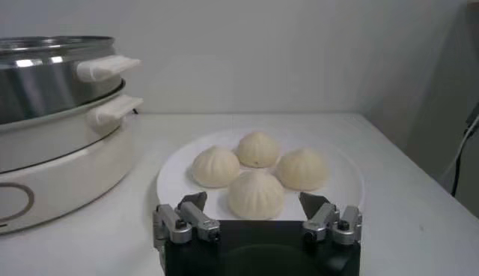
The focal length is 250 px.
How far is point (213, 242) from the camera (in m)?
0.145
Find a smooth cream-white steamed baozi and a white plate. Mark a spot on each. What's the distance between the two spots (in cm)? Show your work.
Smooth cream-white steamed baozi: pixel (215, 166), depth ≈ 38.0 cm
White plate: pixel (343, 189), depth ≈ 39.1 cm
Difference in the image plane ≈ 20.4 cm
Depth difference = 39.1 − 38.0 = 1.1 cm
Distance = √(difference in the image plane² + depth difference²) = √(20.4² + 1.1²) = 20.4 cm
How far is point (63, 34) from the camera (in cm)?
62.2
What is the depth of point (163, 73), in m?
0.651
